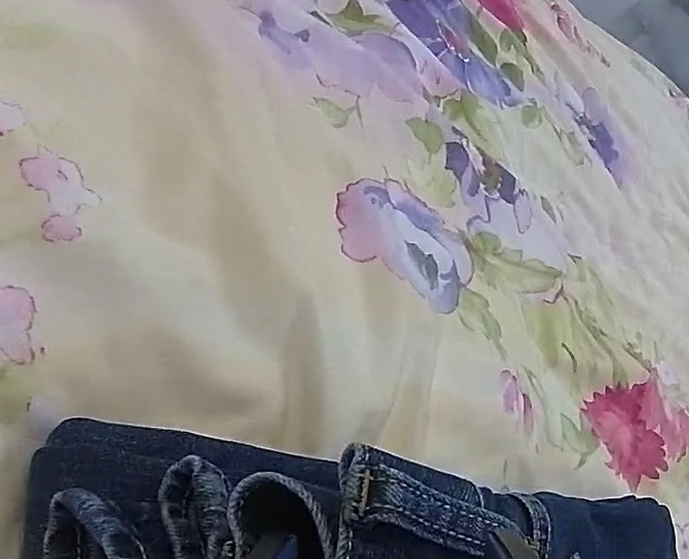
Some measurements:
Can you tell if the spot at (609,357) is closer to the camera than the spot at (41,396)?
no
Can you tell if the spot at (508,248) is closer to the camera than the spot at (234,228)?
no
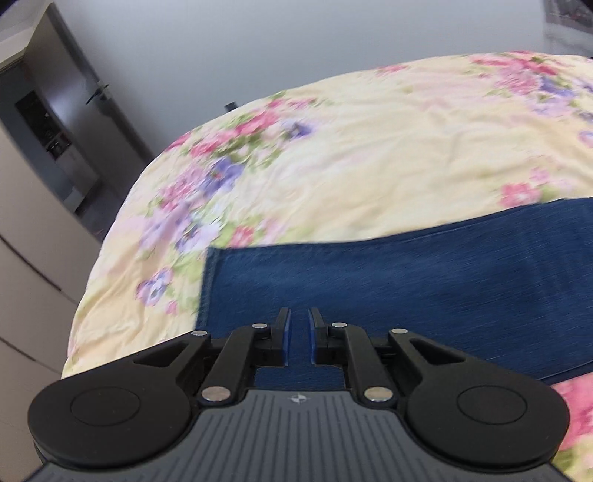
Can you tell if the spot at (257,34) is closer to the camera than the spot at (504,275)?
no
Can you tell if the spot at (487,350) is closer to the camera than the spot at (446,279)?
yes
